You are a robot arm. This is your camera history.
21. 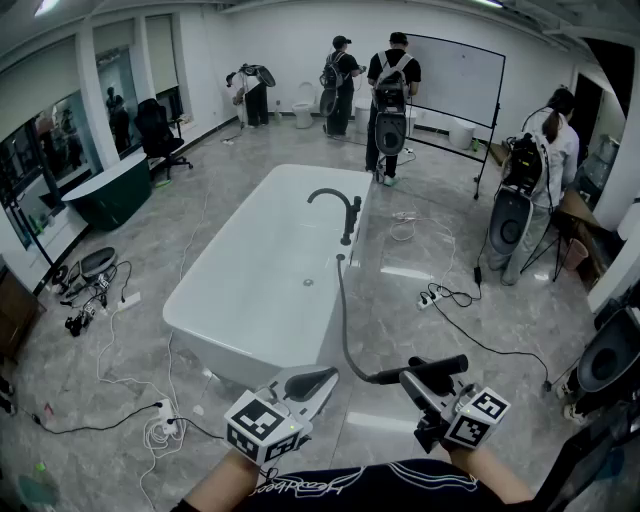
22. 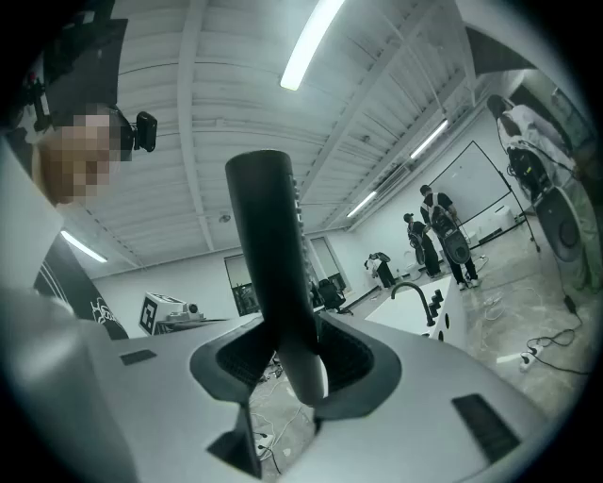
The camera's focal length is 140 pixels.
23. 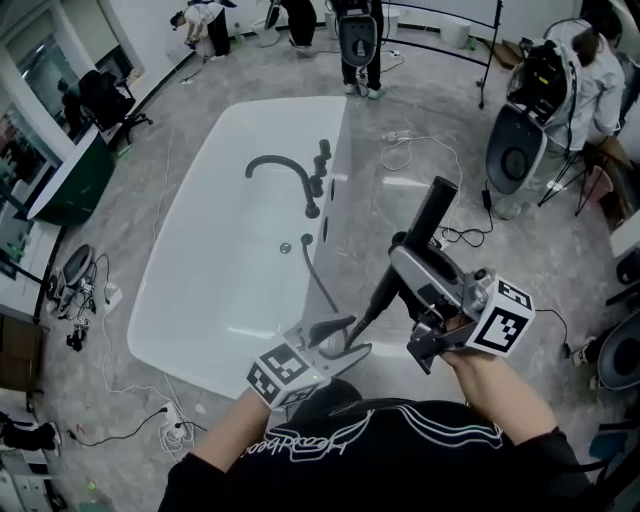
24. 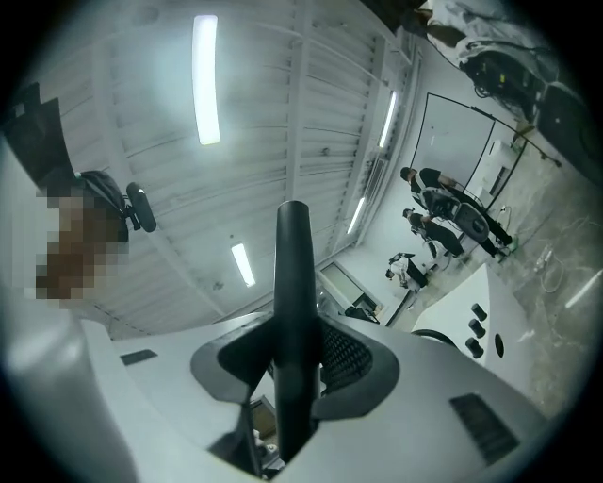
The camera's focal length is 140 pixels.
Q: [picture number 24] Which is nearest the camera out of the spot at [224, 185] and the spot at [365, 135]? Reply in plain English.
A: Weighing the spot at [224, 185] against the spot at [365, 135] for camera distance, the nearer is the spot at [224, 185].
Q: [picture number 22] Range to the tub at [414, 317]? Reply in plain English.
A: The camera is separated from the tub at [414, 317] by 1.1 metres.
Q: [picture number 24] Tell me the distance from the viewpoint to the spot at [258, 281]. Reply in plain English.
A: Measured from the camera, the spot at [258, 281] is 3.1 metres away.
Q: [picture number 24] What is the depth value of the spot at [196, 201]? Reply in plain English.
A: The range from the camera to the spot at [196, 201] is 1.4 metres.
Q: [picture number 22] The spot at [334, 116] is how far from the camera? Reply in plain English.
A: The camera sees the spot at [334, 116] at a depth of 1.5 metres.
